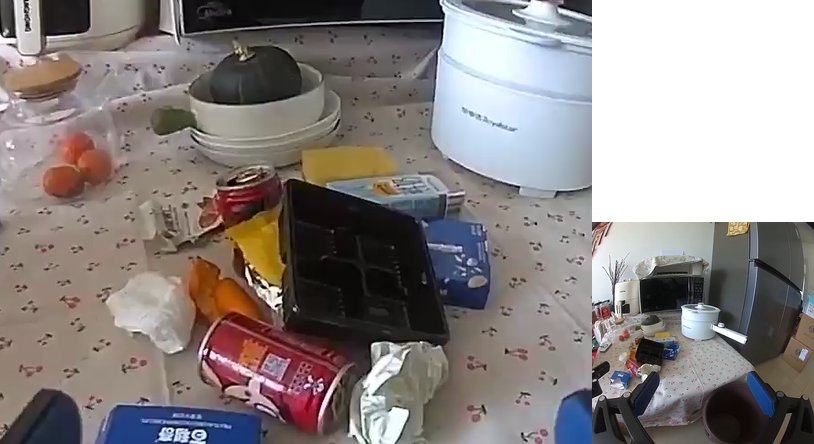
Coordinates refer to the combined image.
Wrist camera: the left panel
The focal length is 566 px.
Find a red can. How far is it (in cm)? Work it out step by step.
Location: (275, 369)
Edge pixels: (258, 409), (290, 334)
Span in the image = √((290 - 258)² + (409 - 334)²) = 82 px
True span ≈ 4.8 cm
Distance from the camera = focal length × true span / span in the image = 566 × 4.8 / 82 = 33.1 cm
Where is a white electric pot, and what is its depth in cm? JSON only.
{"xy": [534, 92], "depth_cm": 50.8}
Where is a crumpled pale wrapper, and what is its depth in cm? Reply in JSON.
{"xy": [394, 395], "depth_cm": 29.2}
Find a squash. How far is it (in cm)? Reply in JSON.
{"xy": [257, 75], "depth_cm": 57.4}
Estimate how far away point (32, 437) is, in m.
0.087
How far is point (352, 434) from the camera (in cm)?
31.2
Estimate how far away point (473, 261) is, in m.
0.427
